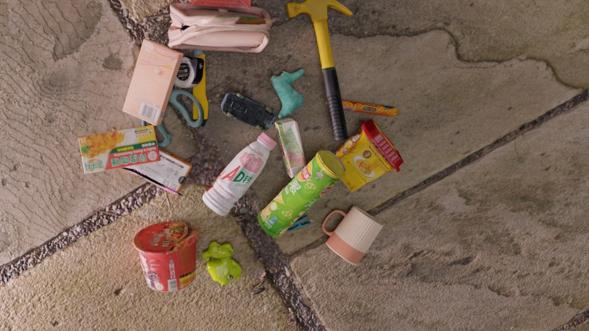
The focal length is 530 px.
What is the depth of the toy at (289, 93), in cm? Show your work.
Edge pixels: (283, 71), (283, 117)
Physical size ≈ 9.8 cm
Size in pixels = 117 - 71 = 46 px
Depth = focal length * physical size / size in pixels = 530 * 9.8 / 46 = 112.9 cm
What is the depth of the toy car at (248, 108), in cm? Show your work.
Edge pixels: (222, 99), (275, 121)
Physical size ≈ 12.1 cm
Size in pixels = sqrt((275 - 222)^2 + (121 - 99)^2) = 57 px
Depth = focal length * physical size / size in pixels = 530 * 12.1 / 57 = 112.5 cm
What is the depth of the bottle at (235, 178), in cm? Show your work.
Edge pixels: (269, 137), (210, 209)
Physical size ≈ 20.1 cm
Size in pixels = sqrt((269 - 210)^2 + (209 - 137)^2) = 93 px
Depth = focal length * physical size / size in pixels = 530 * 20.1 / 93 = 114.5 cm
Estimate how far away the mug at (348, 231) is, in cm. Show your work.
Edge pixels: (326, 217), (369, 247)
Physical size ≈ 11.9 cm
Size in pixels = sqrt((369 - 326)^2 + (247 - 217)^2) = 52 px
Depth = focal length * physical size / size in pixels = 530 * 11.9 / 52 = 121.3 cm
